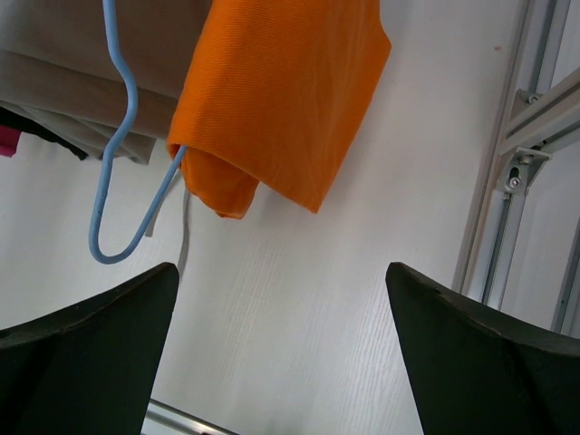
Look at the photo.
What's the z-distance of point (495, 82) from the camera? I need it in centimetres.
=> 44.6
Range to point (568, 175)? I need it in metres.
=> 0.424
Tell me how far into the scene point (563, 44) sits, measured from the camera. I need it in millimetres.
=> 425
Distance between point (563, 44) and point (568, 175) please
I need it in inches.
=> 6.2
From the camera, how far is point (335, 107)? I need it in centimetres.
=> 32.3
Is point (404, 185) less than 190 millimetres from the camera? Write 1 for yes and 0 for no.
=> 0
